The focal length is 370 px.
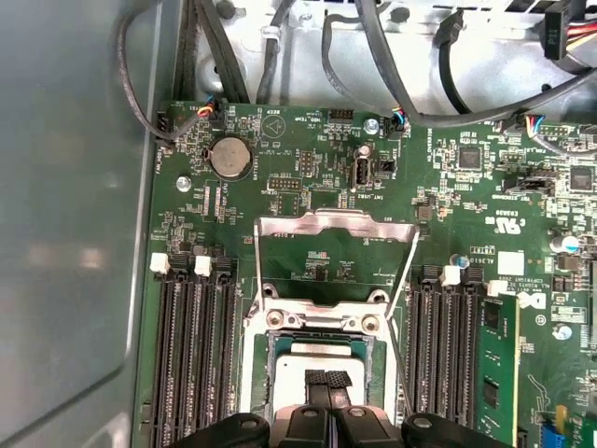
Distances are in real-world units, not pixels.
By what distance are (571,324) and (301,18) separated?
21.7cm

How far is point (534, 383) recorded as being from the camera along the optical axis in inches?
7.18

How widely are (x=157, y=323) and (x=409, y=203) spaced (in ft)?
0.459

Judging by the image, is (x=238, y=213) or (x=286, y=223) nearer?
(x=286, y=223)

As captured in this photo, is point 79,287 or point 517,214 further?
point 517,214

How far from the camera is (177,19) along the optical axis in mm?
204

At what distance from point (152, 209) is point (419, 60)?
167 mm

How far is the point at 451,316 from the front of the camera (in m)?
0.181

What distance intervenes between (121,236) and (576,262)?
220 mm

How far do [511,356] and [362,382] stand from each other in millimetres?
66

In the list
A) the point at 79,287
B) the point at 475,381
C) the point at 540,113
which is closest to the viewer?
the point at 79,287

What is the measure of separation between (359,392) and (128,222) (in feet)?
0.445

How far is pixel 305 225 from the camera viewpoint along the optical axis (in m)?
0.138

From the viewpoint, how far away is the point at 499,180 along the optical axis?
189 millimetres

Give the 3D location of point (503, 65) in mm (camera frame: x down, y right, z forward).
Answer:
(-93, 117, 208)

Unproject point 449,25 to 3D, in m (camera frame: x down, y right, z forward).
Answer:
(-0.110, 0.082, 0.198)

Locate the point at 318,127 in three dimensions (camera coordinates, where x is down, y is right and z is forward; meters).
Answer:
(-0.053, 0.010, 0.192)

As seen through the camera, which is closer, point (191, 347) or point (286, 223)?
point (286, 223)

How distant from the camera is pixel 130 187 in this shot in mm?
173

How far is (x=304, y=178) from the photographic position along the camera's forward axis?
0.624ft

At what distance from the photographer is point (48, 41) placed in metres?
0.112

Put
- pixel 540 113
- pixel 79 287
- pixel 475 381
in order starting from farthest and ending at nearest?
pixel 540 113 > pixel 475 381 > pixel 79 287

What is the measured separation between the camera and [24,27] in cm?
10.2
